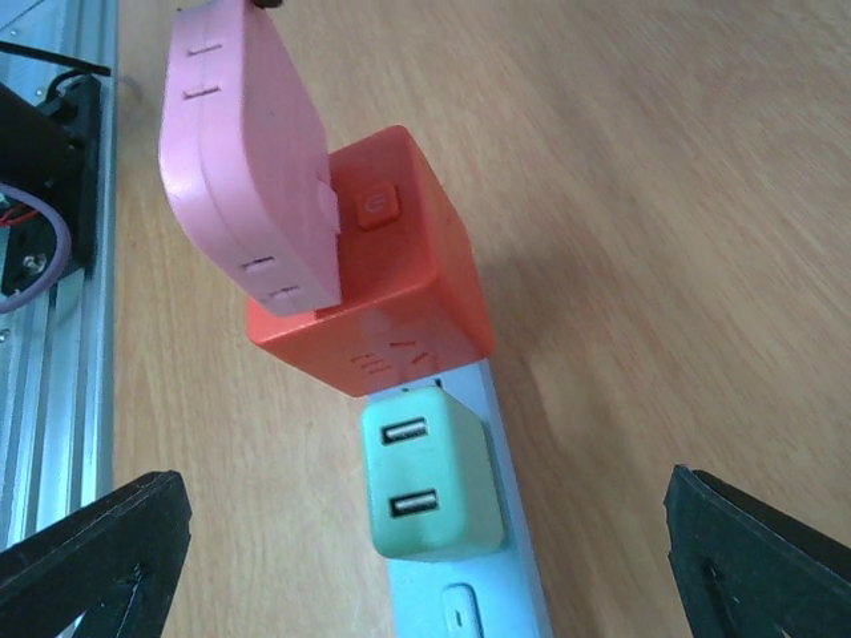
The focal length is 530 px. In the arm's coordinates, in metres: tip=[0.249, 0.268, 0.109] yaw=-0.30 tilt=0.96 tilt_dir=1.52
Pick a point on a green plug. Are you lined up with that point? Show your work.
Green plug: at (432, 480)
Going straight down, the gripper lands at: (469, 517)
Offset right in the image ≈ -0.009 m
Offset up in the image ≈ 0.009 m
Image right, in the arm's axes = (cos(yaw), sin(yaw)) = (cos(-0.30), sin(-0.30)) = (0.955, -0.296)
Image up, in the arm's axes = (-sin(yaw), cos(yaw)) = (0.296, 0.955)
Move = offset right · image right + offset up · image up = -0.009 · (0.955, -0.296) + 0.009 · (0.296, 0.955) = (-0.006, 0.011) m
New position = tip + move = (0.249, 0.268) + (-0.006, 0.011) = (0.243, 0.279) m
Length of the move = √((-0.006)² + 0.011²) = 0.013 m
Lined up (within 0.02 m)? 0.013 < 0.02, so yes
